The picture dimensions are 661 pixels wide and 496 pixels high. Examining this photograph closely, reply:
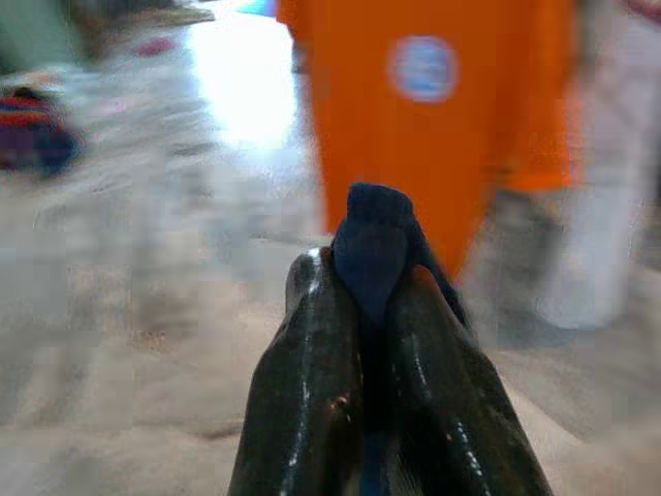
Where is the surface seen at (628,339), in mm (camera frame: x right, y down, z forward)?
(589, 188, 819)

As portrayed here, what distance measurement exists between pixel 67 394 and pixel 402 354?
39.77 inches

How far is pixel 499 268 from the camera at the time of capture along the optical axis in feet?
3.123

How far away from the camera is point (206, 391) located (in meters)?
0.825

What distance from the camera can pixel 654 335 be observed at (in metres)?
0.820

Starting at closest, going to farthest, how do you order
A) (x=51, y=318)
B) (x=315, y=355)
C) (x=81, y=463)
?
(x=315, y=355) < (x=81, y=463) < (x=51, y=318)

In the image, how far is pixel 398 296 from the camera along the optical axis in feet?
0.234

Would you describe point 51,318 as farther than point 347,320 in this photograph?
Yes

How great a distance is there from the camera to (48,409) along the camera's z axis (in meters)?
0.837

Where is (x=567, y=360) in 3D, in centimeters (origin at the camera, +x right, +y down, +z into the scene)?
(45.8, 22.4, 80.4)

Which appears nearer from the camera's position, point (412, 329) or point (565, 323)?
point (412, 329)

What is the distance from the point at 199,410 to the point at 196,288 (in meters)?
0.308

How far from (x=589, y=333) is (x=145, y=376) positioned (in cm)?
91.5

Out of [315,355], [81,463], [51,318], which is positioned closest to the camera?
[315,355]

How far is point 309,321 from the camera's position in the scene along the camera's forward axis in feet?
0.214

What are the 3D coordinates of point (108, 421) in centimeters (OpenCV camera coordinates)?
(-44.0, 34.5, 80.8)

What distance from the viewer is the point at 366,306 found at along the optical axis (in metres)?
0.074

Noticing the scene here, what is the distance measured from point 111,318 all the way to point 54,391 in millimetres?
183

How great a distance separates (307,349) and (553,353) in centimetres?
89.3

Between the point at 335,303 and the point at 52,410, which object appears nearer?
the point at 335,303

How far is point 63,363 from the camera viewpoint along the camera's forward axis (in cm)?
90.0

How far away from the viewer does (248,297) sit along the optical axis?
973mm

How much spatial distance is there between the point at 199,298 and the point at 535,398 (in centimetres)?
74.5
